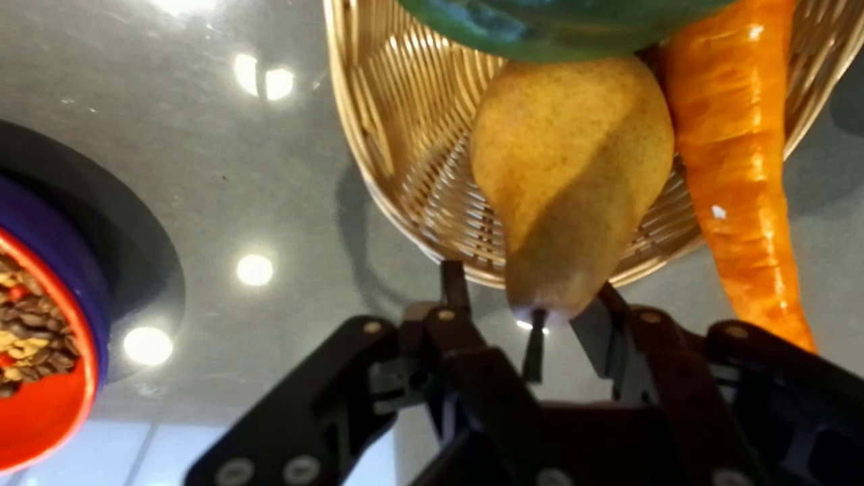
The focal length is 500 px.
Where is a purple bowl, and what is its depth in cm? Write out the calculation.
Location: (54, 239)
Endpoints: (54, 210), (54, 450)
Apparent size = 450 - 210 = 240 px
Real size: about 9.5 cm
Distance from the camera = focal length * real size / apparent size = 500 * 9.5 / 240 = 19.8 cm
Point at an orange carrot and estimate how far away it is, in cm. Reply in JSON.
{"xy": [736, 169], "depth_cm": 13.9}
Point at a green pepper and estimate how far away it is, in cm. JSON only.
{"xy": [560, 27], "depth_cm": 12.5}
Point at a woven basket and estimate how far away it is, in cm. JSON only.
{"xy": [358, 128], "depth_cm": 14.8}
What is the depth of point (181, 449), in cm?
29.0
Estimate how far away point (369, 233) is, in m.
0.23
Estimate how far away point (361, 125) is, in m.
0.15
